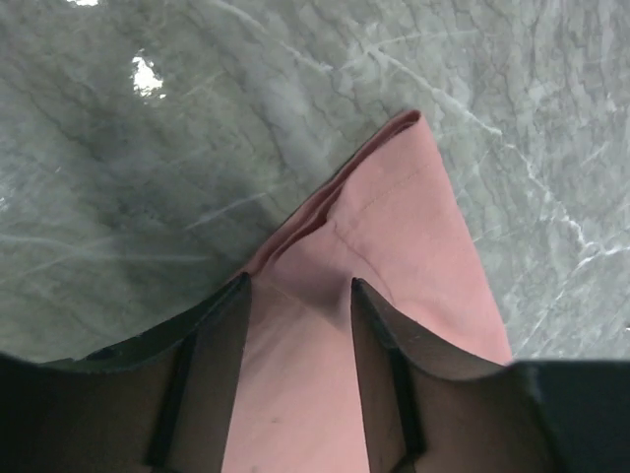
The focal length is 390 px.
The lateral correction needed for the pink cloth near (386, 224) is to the right.
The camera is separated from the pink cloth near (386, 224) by 17.0 cm.
